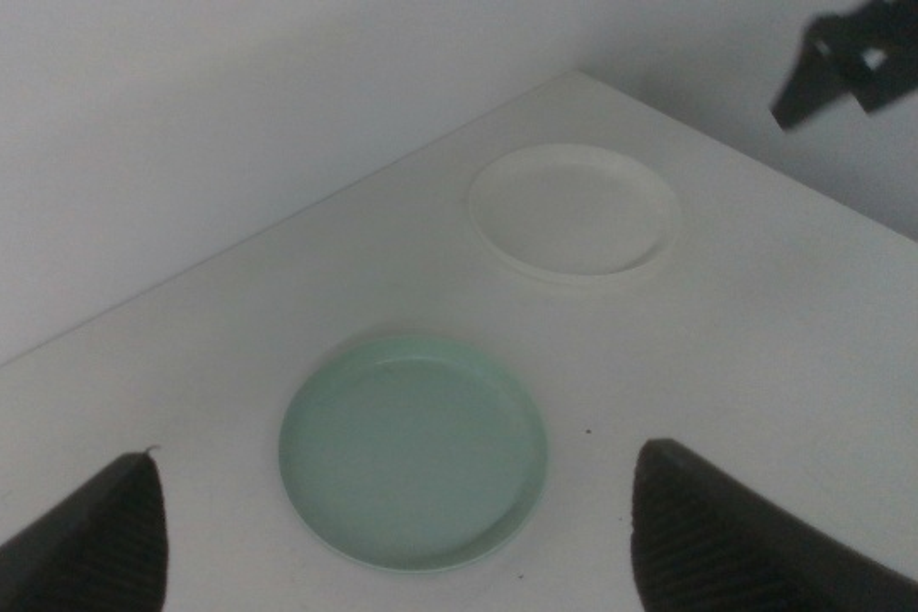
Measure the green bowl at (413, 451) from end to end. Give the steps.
Actual span ≈ 18.8 cm
Edges: (279, 453), (546, 453)
Span in pixels = 546 − 279 = 267 px
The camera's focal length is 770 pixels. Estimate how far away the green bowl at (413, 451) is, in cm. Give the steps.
Distance from the camera = focal length × actual span / span in pixels = 770 × 18.8 / 267 = 54.2 cm
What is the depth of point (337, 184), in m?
0.75
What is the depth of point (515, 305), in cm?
64.3
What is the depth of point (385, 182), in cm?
76.2
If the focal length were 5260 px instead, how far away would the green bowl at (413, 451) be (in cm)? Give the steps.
Distance from the camera = focal length × actual span / span in pixels = 5260 × 18.8 / 267 = 370.4 cm
